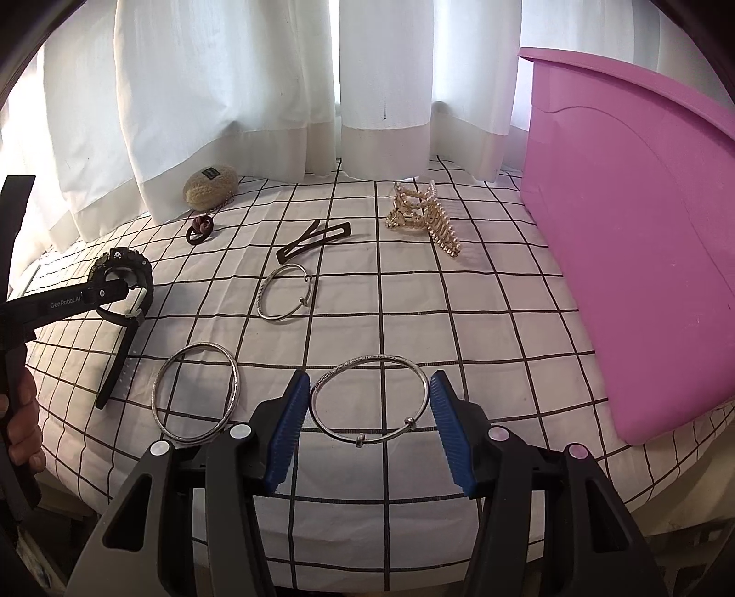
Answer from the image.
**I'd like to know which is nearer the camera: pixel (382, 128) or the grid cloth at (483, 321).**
grid cloth at (483, 321)

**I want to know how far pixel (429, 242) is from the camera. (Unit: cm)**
23.7

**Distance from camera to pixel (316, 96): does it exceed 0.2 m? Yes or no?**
yes

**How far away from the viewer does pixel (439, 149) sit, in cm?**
35.2

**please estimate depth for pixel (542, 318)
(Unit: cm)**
18.2

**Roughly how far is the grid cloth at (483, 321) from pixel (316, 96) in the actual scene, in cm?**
29.0

